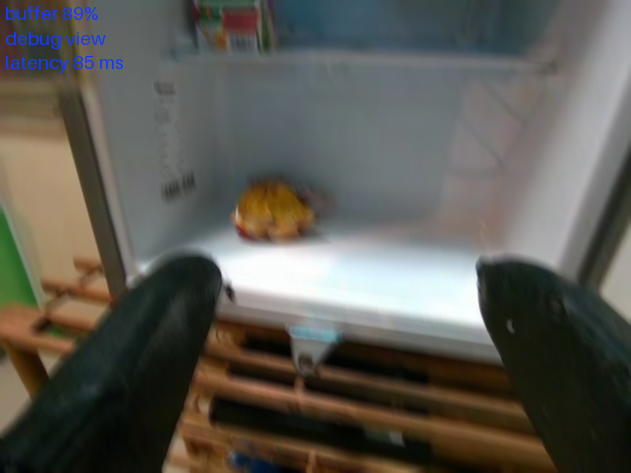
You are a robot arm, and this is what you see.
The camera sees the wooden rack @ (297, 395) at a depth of 313 mm.
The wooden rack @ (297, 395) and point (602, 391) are 279 mm apart.
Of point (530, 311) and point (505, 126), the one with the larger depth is point (505, 126).
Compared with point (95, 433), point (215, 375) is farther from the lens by 275 mm.
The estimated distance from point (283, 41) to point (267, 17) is 72 mm.
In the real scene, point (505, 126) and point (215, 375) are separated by 381 mm, point to point.
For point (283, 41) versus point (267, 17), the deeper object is point (283, 41).
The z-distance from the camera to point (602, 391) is 62 mm.
